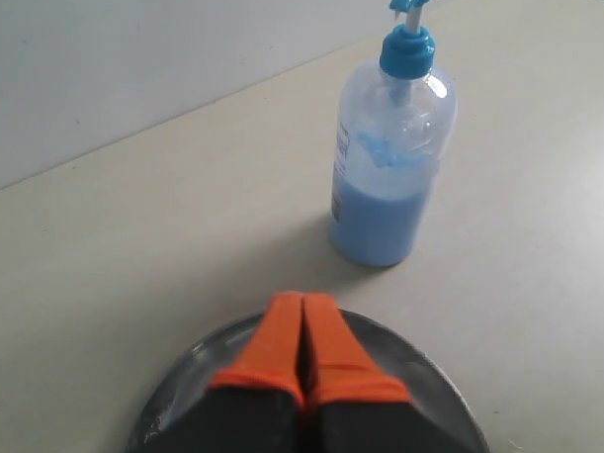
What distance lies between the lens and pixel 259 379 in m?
0.08

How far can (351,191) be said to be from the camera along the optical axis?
1.310 feet

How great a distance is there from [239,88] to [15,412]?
41.9cm

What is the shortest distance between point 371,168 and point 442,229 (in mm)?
162

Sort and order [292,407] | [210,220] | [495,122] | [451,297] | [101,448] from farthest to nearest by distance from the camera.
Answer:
[495,122], [210,220], [451,297], [101,448], [292,407]

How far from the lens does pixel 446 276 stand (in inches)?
18.19

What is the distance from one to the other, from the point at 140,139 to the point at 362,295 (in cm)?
32.1

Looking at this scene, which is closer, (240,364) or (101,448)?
(240,364)

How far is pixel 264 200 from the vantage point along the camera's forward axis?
519mm

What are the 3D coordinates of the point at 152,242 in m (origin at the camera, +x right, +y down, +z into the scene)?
(-0.148, 0.016, 0.485)

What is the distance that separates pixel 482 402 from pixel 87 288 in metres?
0.35

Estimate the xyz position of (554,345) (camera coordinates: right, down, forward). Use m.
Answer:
(0.213, 0.100, 0.422)

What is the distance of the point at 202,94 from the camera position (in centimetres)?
58.6

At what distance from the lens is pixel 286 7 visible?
1.871ft

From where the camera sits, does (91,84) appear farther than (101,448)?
Yes

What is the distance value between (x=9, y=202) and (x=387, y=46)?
1.386 ft

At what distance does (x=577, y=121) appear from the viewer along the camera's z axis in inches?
23.34

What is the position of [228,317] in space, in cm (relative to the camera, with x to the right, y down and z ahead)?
(-6.5, 8.0, 43.7)

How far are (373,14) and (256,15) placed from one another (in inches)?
7.84

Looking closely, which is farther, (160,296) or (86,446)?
(160,296)

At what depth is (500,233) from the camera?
492mm

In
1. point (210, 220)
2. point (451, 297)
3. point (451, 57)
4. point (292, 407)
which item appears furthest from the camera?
point (451, 57)

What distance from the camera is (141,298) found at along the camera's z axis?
0.45 metres
